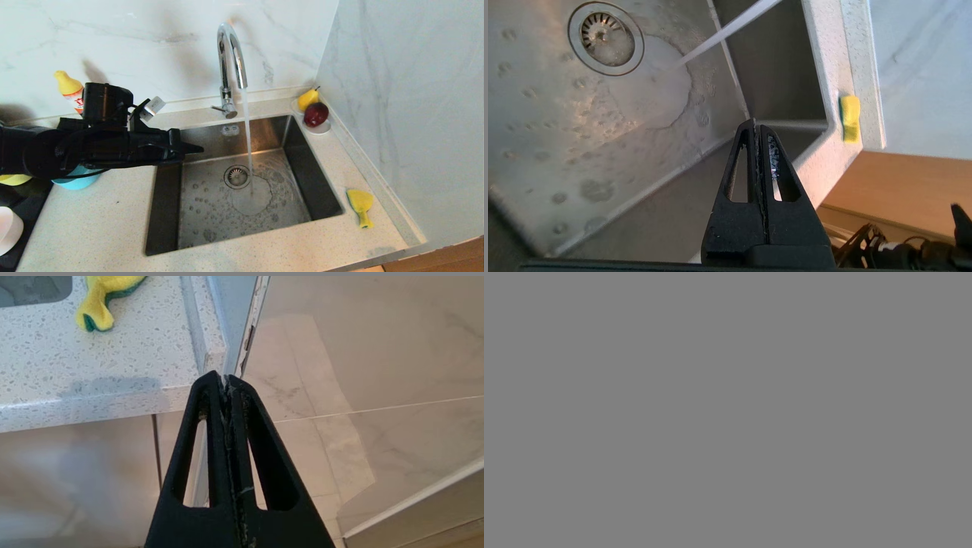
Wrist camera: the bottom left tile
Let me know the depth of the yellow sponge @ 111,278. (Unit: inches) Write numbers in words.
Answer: Thirteen inches
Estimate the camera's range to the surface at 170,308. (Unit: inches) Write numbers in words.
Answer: Thirteen inches
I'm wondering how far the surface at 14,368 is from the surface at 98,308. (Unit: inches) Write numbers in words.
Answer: Three inches
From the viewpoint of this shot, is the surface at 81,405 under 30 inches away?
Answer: Yes
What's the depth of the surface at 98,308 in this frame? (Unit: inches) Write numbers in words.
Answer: Twelve inches
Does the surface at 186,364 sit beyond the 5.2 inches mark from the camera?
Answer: Yes
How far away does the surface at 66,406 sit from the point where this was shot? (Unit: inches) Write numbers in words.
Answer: Eleven inches
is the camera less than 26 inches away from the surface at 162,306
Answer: Yes
